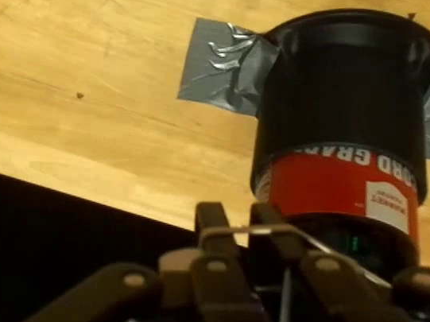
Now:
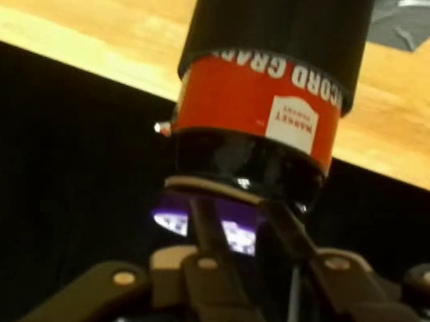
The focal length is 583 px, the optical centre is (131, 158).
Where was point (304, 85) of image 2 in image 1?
[390, 172]
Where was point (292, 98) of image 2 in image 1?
[382, 183]
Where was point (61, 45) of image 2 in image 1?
[89, 182]
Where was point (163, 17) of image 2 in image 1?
[202, 144]
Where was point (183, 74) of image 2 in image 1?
[259, 176]
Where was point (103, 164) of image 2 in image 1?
hidden
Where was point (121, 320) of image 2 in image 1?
on the gripper
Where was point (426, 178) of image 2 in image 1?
out of view
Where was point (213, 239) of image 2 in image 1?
on the gripper
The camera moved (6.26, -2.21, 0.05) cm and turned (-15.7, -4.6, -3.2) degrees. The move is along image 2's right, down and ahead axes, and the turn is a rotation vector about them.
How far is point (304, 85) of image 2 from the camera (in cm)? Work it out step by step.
Same point in image 1: (390, 172)
Lens distortion: small
With the camera's turn undone = (390, 172) rotated by (15.7, 4.6, 3.2) degrees = (460, 23)
Shift in x = 460 − 304 = 156 px
Pixels from centre = 460 − 131 = 329 px
Depth = (focal length × move right − pixels from centre × move ahead) / shift = (583 × 6.26 − 329 × 0.05) / 156 = (3649.58 − 16.45) / 156 = 3633.13 / 156 = 23.3 cm
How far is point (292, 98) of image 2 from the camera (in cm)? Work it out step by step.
Same point in image 1: (382, 183)
Lens distortion: small
With the camera's turn undone = (382, 183) rotated by (15.7, 4.6, 3.2) degrees = (449, 35)
Shift in x = 449 − 292 = 157 px
Pixels from centre = 449 − 131 = 318 px
Depth = (focal length × move right − pixels from centre × move ahead) / shift = (583 × 6.26 − 318 × 0.05) / 157 = (3649.58 − 15.9) / 157 = 3633.68 / 157 = 23.1 cm
